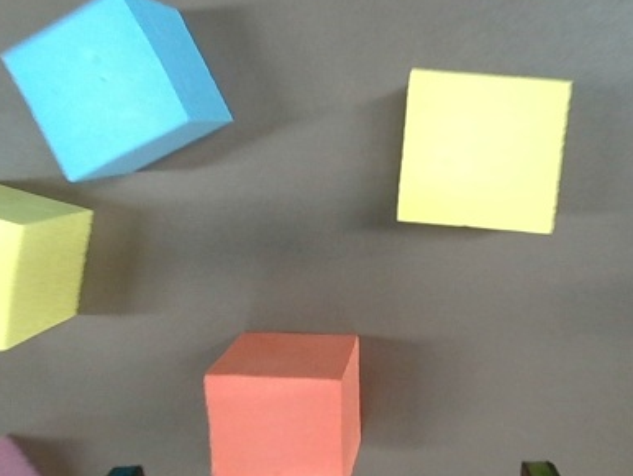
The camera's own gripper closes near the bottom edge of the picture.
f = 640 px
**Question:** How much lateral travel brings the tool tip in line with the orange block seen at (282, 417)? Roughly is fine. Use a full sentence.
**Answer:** To line the gripper up with the orange block seen at (282, 417), it needs to move 0.03 m left.

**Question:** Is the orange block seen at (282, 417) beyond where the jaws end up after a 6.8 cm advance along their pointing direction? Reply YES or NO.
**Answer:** YES

